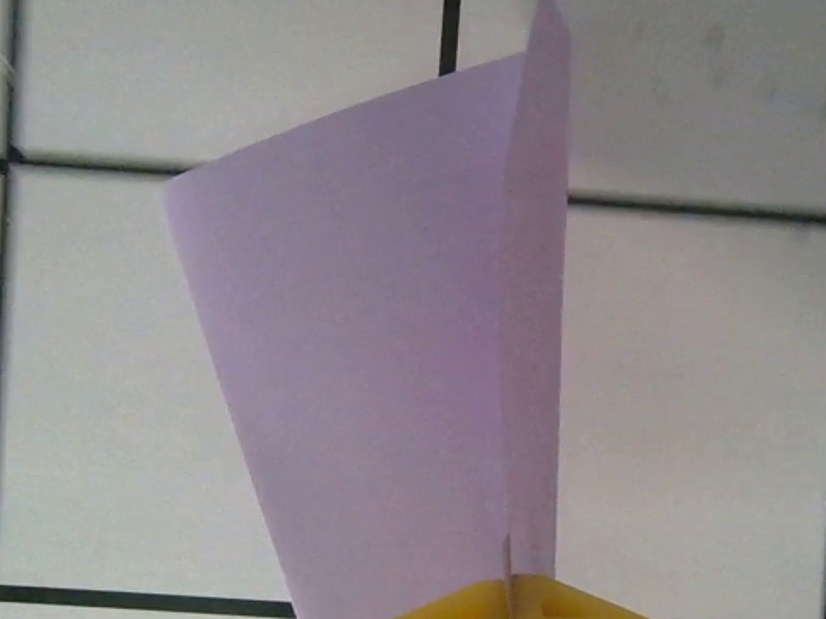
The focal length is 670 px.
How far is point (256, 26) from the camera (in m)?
0.154
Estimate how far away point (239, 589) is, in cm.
15.6
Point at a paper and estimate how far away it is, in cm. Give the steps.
Pixel: (372, 251)
Opposite edges: (223, 391), (559, 280)
Size in the image = √((559 − 223)² + (391 − 280)²) = 354 px
Actual size ≈ 8.2 cm
Depth = focal length × actual size ÷ size in the image = 670 × 8.2 ÷ 354 = 15.5 cm
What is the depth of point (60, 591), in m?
0.154
